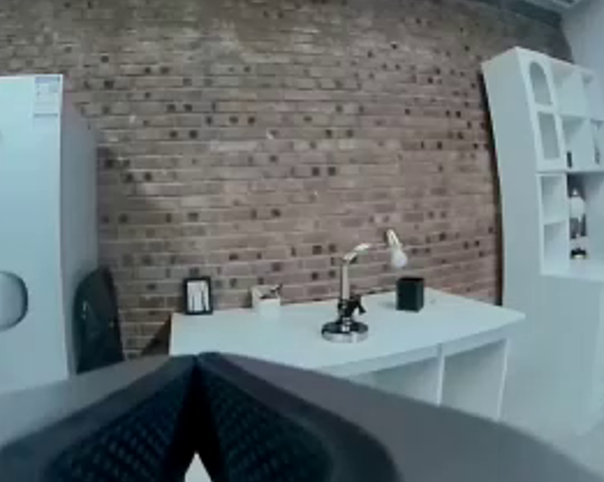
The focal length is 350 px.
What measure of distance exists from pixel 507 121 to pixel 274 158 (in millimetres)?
1324

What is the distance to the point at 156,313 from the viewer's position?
1367 millimetres

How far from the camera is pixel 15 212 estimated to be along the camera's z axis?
0.632 m

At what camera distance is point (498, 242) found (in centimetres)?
205.7

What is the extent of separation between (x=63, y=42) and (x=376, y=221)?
65.64 inches

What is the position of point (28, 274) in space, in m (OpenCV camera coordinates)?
(-0.622, 0.102, 0.656)

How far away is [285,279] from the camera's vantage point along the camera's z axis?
156.9cm

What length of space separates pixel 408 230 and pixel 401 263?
603mm

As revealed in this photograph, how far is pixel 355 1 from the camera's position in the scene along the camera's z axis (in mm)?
1641

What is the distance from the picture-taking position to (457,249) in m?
1.931

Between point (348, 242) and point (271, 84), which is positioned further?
point (348, 242)

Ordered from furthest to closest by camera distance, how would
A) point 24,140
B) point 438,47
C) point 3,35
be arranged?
point 438,47
point 3,35
point 24,140

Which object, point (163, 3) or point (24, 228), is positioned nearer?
point (24, 228)

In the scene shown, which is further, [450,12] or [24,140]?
[450,12]

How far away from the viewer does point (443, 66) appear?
1.861 meters

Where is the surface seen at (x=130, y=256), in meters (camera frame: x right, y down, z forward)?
(-0.684, 0.078, 1.310)

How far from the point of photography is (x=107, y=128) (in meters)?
1.231

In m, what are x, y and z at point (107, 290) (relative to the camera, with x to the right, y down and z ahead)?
(-0.648, 0.190, 1.074)

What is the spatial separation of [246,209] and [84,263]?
716 mm

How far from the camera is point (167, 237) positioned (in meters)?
1.363

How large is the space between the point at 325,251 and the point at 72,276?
3.570 feet

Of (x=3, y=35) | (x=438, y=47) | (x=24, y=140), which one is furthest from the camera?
(x=438, y=47)

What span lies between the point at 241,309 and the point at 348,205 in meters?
0.673
